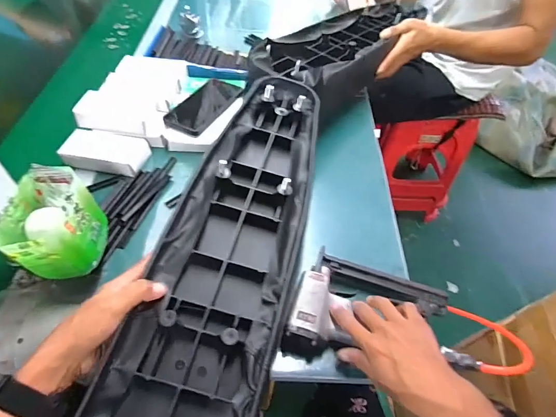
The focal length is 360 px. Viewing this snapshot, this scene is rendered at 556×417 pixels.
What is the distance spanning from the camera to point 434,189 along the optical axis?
1455 mm

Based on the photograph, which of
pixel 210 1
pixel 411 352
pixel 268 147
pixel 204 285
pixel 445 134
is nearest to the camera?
pixel 411 352

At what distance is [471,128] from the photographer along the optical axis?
1.20 m

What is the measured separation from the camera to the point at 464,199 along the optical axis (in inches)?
63.73

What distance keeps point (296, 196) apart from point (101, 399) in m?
0.30

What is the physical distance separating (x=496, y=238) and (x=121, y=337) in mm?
1653

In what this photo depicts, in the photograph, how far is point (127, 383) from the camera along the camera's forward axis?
338 millimetres

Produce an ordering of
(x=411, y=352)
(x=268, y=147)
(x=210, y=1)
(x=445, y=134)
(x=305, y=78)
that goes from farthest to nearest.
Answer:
(x=210, y=1) > (x=445, y=134) > (x=305, y=78) > (x=268, y=147) > (x=411, y=352)

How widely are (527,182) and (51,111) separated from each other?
6.579 ft

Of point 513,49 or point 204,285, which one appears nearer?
point 204,285

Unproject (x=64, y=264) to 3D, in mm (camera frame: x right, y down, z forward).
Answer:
(-250, 66, 418)

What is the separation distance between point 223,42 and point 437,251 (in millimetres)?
1260

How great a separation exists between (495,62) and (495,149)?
1294 millimetres

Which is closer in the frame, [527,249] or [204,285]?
[204,285]

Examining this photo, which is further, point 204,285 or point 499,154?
point 499,154

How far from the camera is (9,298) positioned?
1.510 ft

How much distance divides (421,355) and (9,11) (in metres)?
2.39

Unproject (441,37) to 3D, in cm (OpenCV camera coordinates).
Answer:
(35.0, -36.8, 76.8)

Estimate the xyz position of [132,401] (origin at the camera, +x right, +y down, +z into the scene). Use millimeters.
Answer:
(-140, 186, 346)

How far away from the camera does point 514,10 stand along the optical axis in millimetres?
824

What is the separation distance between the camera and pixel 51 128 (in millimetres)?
1004

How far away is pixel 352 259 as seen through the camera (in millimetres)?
563

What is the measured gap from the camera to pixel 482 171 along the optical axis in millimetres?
1661
